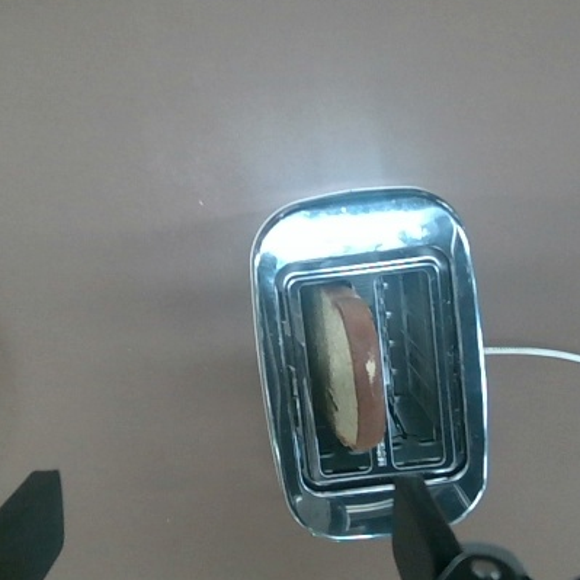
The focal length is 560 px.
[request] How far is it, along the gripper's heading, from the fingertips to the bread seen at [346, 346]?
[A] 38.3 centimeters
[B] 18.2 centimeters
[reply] [B]
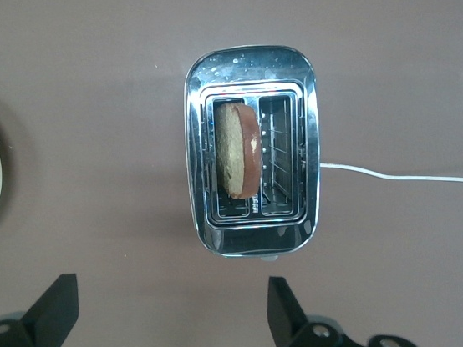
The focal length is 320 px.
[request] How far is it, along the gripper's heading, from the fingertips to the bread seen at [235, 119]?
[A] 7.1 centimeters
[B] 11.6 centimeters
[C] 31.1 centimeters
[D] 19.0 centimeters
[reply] [D]
